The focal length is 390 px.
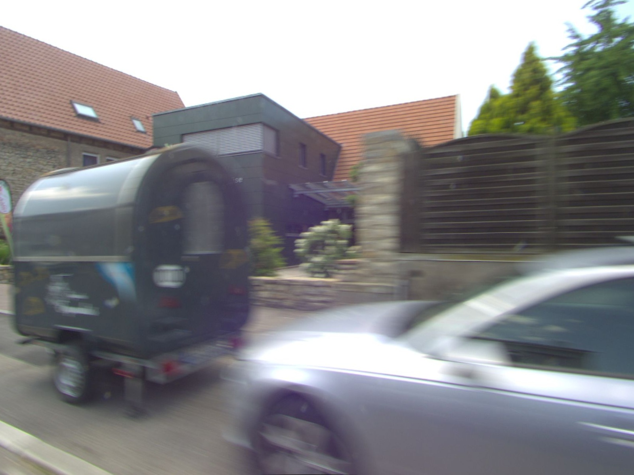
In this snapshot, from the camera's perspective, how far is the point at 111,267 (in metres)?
3.31

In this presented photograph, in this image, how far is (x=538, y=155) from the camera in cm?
582

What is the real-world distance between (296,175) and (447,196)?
13.9m

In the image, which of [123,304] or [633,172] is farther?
[633,172]

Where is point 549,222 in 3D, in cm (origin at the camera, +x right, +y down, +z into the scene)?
(335, -20, 572)

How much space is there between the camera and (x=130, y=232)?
10.2 feet

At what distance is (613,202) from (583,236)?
0.56 metres

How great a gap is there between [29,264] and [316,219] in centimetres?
1812

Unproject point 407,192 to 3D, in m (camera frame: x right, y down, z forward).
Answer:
(1.62, -0.77, 7.01)

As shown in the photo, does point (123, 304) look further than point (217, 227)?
No

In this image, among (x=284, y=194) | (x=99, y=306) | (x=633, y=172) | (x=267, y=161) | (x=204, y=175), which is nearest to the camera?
(x=99, y=306)

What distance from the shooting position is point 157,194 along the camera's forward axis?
3.33 meters

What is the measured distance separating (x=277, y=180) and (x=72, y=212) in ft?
47.2

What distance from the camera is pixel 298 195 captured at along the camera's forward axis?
1984 cm

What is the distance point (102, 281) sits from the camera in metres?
3.34

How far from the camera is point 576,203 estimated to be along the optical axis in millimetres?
5612

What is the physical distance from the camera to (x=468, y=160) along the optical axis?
619 cm

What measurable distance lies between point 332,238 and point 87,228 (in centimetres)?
560

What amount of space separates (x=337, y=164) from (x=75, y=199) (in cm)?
2214

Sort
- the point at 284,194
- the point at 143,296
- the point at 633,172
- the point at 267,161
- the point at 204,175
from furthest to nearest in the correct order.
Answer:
the point at 284,194, the point at 267,161, the point at 633,172, the point at 204,175, the point at 143,296

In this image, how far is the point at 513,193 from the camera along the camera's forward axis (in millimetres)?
5920

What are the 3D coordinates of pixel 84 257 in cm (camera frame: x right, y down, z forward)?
(-209, 17, 345)

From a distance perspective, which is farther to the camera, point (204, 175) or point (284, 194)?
point (284, 194)
